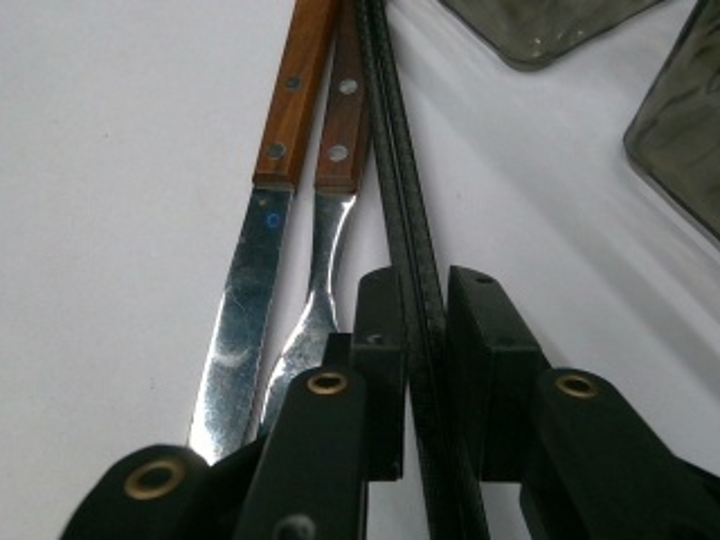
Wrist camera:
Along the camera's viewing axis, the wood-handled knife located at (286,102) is 0.158 m out.
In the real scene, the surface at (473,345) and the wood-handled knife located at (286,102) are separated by 0.112 m, point to point.
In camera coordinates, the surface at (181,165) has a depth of 0.162 m.
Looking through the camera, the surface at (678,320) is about 0.118 m away.
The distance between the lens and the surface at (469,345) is 0.079 m.
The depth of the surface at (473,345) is 0.076 m.
